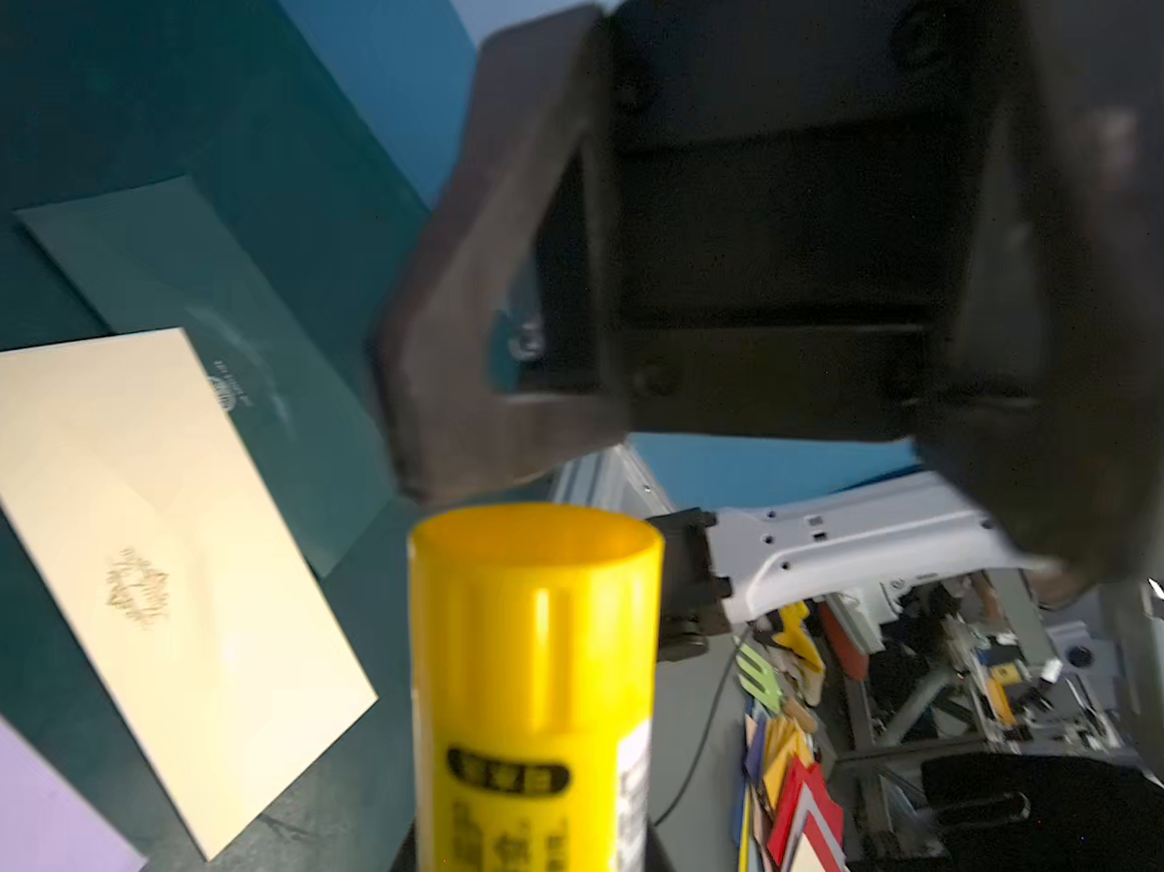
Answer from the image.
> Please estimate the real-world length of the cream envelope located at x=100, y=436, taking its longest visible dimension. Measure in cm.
The maximum extent of the cream envelope located at x=100, y=436 is roughly 21.8 cm.
